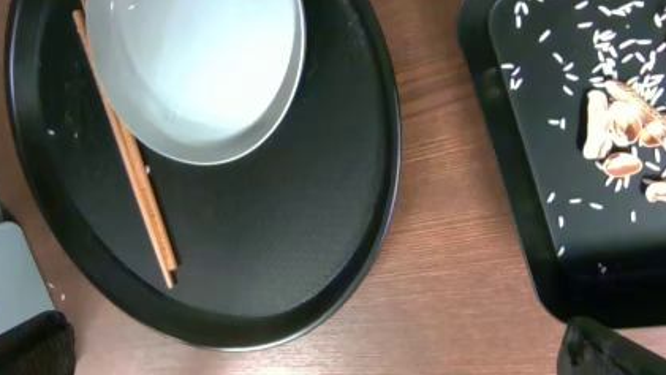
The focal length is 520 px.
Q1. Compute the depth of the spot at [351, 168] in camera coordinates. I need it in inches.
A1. 13.4 in.

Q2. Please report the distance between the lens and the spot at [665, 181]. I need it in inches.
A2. 10.5 in.

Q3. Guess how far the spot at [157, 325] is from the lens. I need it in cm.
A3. 44.0 cm.

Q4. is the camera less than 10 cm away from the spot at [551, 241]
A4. No.

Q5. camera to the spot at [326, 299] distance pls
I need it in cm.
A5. 37.1 cm.

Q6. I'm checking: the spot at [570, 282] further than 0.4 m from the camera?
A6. No.

